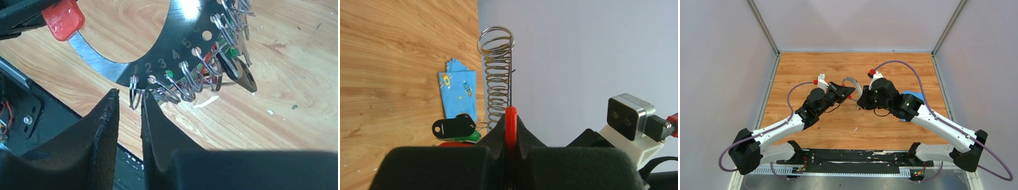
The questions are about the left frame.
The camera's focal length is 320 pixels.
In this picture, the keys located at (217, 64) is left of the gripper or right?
That's right.
